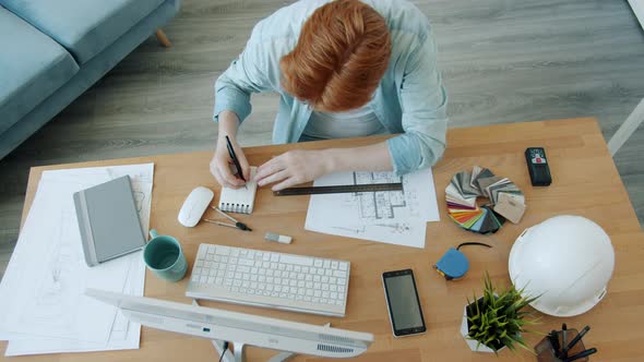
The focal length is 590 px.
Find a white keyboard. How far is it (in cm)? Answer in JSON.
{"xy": [269, 279], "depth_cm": 117.2}
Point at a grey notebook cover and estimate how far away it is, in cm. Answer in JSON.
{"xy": [108, 220], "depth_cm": 124.2}
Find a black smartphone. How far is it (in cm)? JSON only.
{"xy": [403, 303], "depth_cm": 114.5}
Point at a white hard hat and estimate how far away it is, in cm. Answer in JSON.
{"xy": [562, 264], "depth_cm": 104.1}
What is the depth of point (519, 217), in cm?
121.5
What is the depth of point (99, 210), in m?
1.256
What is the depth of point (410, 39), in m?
1.152
